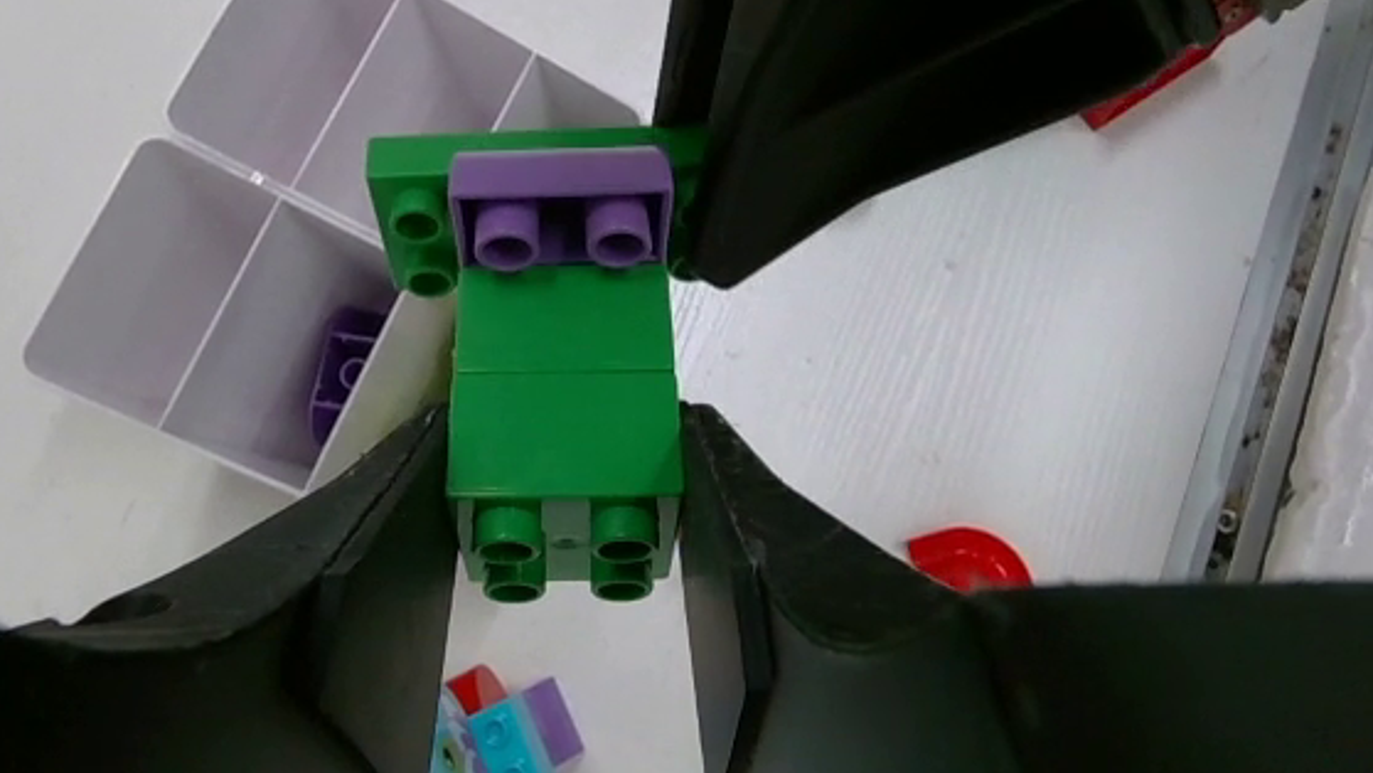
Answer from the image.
1. I need the length of the green brick seen at (542, 318). Use cm.
approx. 3.1 cm
2. What distance separates the green lego seen at (407, 168) from the camera, in cm?
approx. 15.7 cm
3. please estimate depth for the green brick seen at (542, 318)
Use cm.
approx. 14.1 cm
